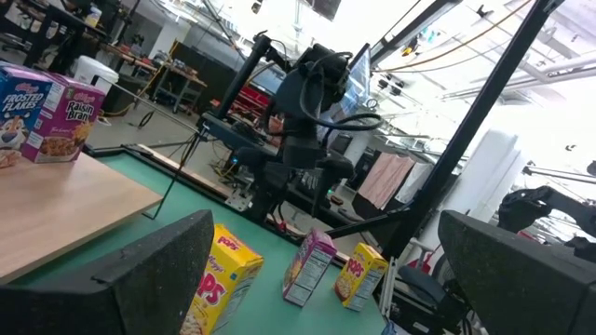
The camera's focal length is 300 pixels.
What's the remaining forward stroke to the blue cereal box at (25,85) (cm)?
Approximately 26.3 cm.
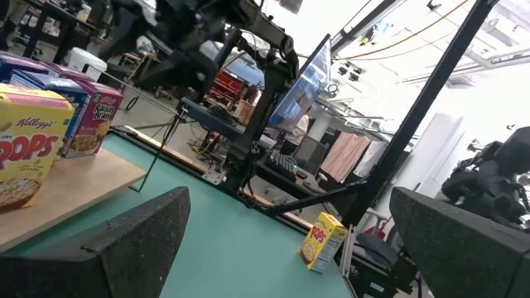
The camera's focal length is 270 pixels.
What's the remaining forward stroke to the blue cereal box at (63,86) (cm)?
Approximately 24.6 cm.
